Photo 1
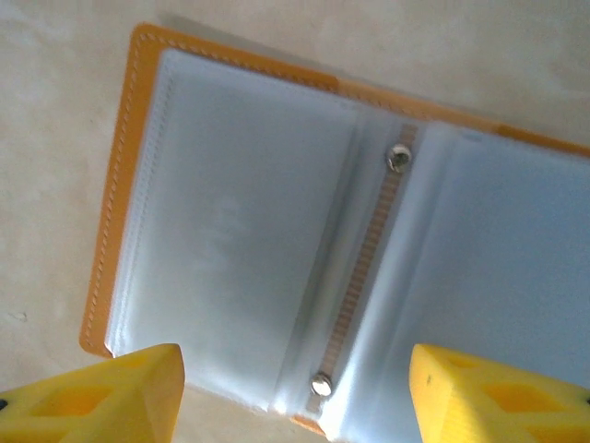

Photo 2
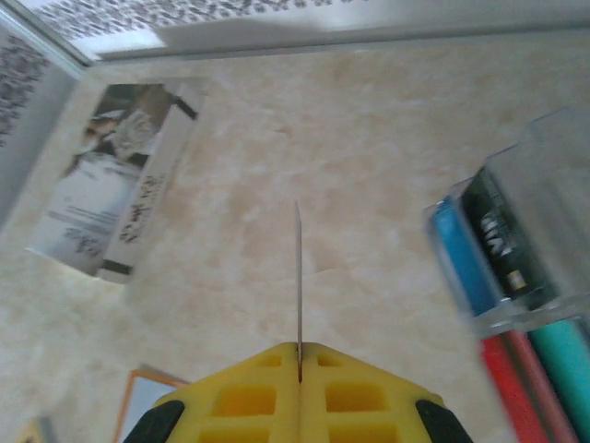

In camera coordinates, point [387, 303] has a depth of 312 millimeters.
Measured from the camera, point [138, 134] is 480 millimeters away.
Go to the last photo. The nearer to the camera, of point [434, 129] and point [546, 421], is point [546, 421].
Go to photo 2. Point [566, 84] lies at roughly 309 millimeters from the camera.
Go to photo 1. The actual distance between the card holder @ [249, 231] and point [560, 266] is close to 81 millimeters.
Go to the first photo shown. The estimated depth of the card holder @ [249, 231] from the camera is 102 millimeters.
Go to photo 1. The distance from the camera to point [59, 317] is 128 millimeters.
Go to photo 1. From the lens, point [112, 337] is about 116 millimeters away.
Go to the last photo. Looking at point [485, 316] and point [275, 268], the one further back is point [275, 268].
